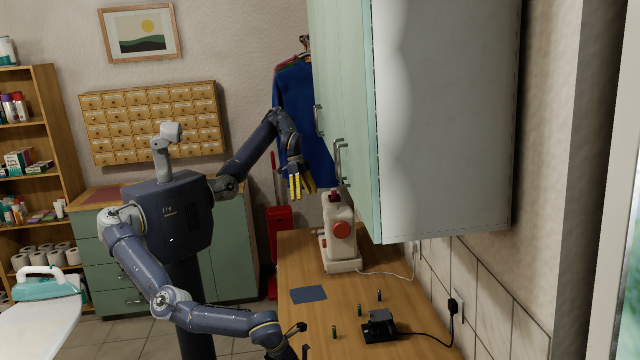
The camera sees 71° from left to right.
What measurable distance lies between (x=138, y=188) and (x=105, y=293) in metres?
1.830

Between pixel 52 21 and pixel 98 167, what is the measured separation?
3.413 feet

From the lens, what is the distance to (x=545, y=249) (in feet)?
3.030

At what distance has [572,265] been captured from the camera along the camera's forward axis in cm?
88.4

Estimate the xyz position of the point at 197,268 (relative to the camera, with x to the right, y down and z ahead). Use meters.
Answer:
(-0.523, 0.378, 1.931)

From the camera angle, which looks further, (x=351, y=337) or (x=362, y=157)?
(x=351, y=337)

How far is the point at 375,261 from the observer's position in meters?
2.092

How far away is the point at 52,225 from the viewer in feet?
11.336

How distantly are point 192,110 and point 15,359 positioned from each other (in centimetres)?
192.4

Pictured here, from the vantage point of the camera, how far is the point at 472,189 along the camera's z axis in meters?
1.001

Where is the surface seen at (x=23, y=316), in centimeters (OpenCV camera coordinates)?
(-122.1, 56.2, 186.3)

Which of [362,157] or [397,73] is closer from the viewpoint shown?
[397,73]

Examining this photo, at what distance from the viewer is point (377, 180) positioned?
0.975 meters

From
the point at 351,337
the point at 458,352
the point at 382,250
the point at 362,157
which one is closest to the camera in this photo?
the point at 362,157

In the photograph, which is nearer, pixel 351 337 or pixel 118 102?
pixel 351 337

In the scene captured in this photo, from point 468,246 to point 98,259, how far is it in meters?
2.676

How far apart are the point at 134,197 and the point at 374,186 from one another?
3.539 ft

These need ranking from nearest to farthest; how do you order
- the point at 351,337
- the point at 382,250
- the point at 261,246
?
the point at 351,337 < the point at 382,250 < the point at 261,246

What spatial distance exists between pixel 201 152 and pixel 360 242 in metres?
1.516

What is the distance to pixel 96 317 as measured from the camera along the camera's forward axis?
133.56 inches

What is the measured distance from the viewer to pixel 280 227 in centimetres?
339.3

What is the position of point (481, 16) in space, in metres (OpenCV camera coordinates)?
(0.318, -0.322, 0.890)

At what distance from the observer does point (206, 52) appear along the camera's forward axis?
3.209 meters
